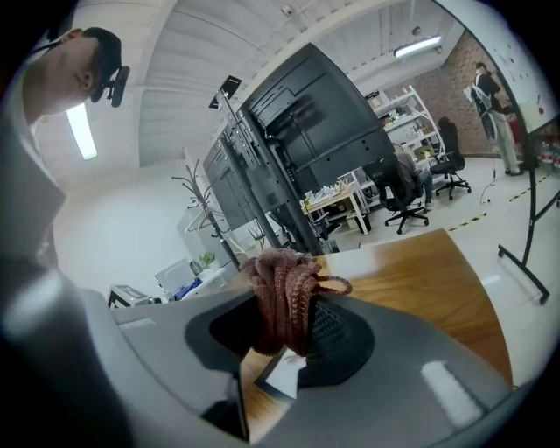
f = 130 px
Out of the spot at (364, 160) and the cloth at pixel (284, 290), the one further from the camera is the spot at (364, 160).
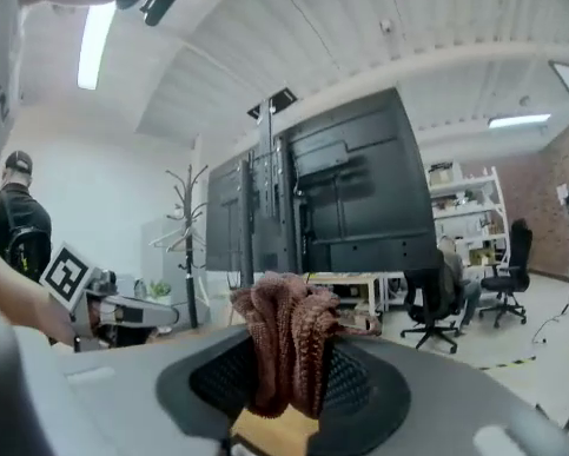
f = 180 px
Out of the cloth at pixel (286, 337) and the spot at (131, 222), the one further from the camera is the spot at (131, 222).
